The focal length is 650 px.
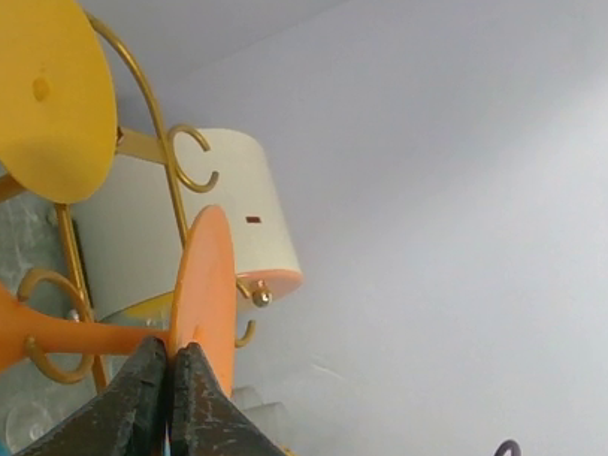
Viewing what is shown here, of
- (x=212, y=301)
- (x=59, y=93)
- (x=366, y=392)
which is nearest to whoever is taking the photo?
(x=212, y=301)

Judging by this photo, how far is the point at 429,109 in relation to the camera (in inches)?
33.48

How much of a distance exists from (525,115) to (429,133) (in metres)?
0.109

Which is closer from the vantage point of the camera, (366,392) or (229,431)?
(229,431)

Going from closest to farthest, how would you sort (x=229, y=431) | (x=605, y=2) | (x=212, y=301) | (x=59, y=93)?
(x=229, y=431)
(x=212, y=301)
(x=59, y=93)
(x=605, y=2)

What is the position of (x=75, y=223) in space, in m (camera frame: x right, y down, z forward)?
(-0.269, -0.006, 0.731)

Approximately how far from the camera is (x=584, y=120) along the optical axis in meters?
0.814

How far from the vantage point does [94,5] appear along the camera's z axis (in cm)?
59.8

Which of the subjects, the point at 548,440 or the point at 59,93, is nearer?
the point at 59,93

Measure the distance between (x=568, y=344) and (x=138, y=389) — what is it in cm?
81.4

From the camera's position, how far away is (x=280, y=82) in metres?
0.889

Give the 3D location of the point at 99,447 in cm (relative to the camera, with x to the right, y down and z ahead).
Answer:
(-2.6, 2.8, 7.8)

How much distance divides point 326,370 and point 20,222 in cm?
45.9

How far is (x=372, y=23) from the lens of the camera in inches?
33.82

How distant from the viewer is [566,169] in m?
0.821

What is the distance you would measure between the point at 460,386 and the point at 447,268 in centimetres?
15.5

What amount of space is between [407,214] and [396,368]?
0.205 m

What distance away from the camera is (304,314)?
0.904 meters

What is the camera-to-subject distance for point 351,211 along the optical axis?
88.0cm

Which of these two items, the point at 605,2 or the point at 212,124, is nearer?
the point at 605,2

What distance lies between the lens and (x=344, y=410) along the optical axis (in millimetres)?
900

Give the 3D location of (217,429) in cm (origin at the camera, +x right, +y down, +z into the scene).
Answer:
(-1.2, 2.8, 8.7)

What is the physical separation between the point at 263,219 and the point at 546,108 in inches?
14.77
